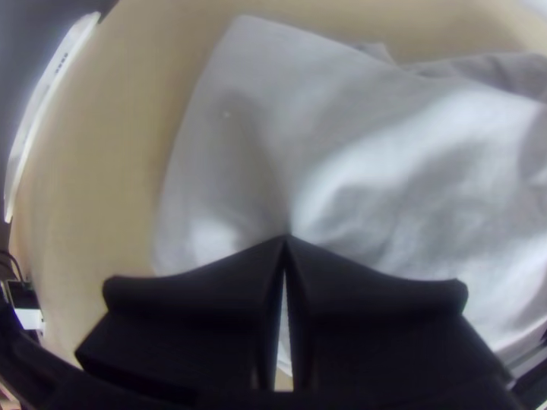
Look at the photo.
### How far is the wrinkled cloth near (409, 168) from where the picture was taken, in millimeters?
144

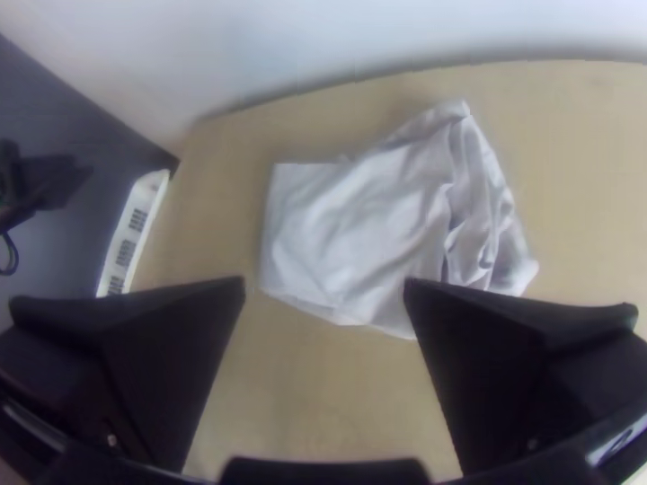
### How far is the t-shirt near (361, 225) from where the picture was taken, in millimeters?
293

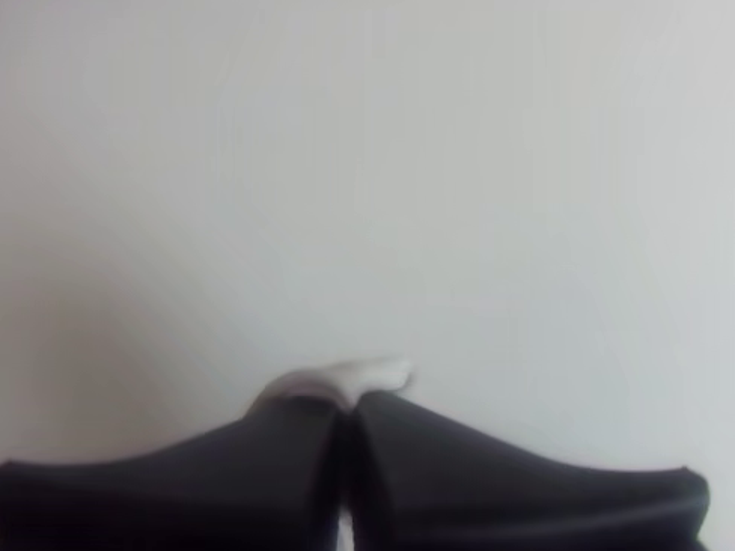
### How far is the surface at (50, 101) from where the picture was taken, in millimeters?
653

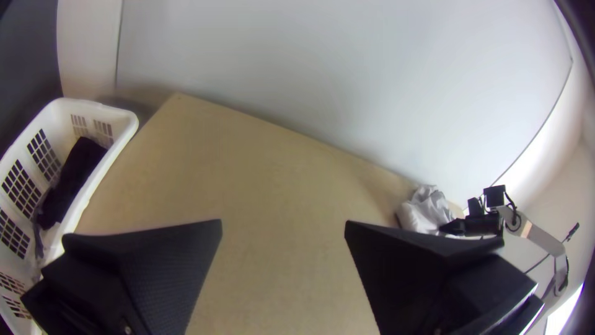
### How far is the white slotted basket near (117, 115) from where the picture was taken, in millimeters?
391

